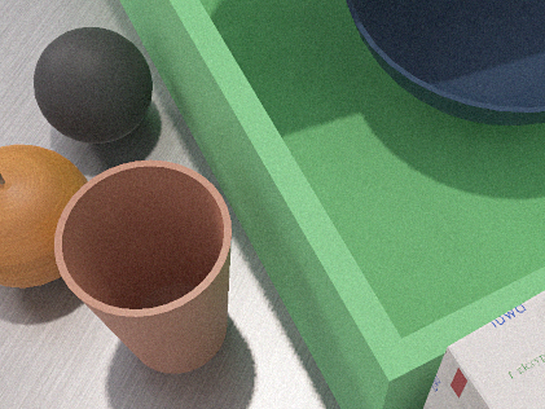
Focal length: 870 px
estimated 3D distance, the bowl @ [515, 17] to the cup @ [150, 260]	266 mm
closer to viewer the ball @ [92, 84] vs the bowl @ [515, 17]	the ball
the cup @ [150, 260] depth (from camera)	423 mm
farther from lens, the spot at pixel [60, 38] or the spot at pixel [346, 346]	the spot at pixel [60, 38]
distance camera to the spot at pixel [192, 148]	490 mm
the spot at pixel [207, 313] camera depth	367 mm
